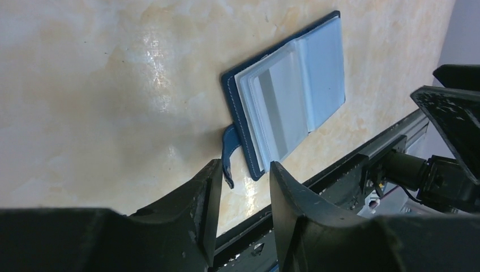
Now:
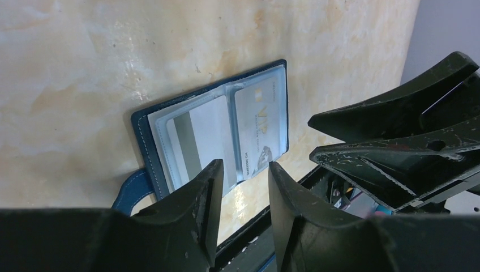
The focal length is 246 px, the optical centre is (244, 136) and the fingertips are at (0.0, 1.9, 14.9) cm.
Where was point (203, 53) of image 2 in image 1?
[272, 3]
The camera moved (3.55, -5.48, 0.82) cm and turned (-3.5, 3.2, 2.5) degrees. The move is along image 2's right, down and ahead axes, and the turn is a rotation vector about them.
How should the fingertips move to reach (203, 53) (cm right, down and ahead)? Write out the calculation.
Same point in image 1: (272, 3)
Lens distortion: small
With the camera's turn undone = (272, 3) rotated by (3.5, -3.2, -2.5) degrees = (253, -17)
Disparity in y = -17 - 53 = -70 px
Pixels from centre = -17 - 136 = -153 px
Depth = (focal length × move down - pixels from centre × move ahead) / disparity = (246 × (-5.48) - (-153) × 0.82) / (-70) = (-1348.08 - (-125.46)) / (-70) = -1222.62 / (-70) = 17.5 cm
Right of the camera = (x - centre x) × depth / focal length = (203 - 244) × 17.5 / 246 = -2.9 cm
Down from the camera = (y - centre y) × depth / focal length = (53 - 136) × 17.5 / 246 = -5.9 cm
From the fingertips = (right, down, depth) - fingertips = (-2.9, -5.9, 17.5) - (0.0, 1.9, 14.9) = (-2.9, -7.8, 2.6) cm
Is that point where the fingertips would close? no
